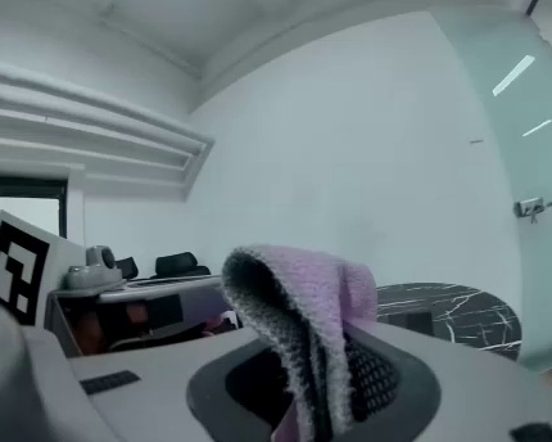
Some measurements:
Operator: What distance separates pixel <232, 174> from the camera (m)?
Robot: 1.526 m
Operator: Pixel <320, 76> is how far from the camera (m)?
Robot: 1.121 m
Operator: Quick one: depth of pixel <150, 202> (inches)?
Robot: 64.0 in
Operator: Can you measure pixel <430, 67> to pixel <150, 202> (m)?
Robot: 2.291 m
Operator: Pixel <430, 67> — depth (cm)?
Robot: 73.8 cm
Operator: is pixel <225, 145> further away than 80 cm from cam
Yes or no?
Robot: yes
